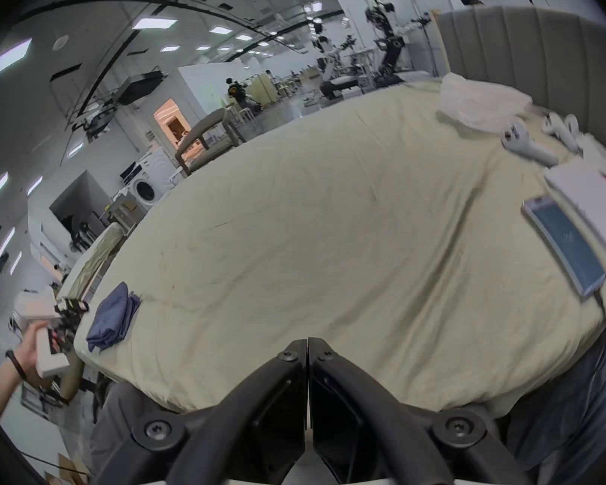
Is the point at (281,93) farther from the camera than the point at (332,143), or is it the other way around?

point at (281,93)

Quick one: depth of the point at (205,375)? Use inches. Number only.

8.8

The point at (332,143) is how far from the point at (410,322)? Use inches. Number only.

19.6

